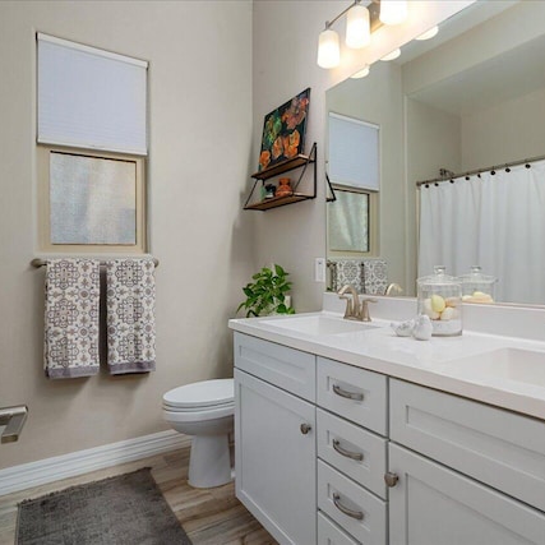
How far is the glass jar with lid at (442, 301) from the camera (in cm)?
138.6
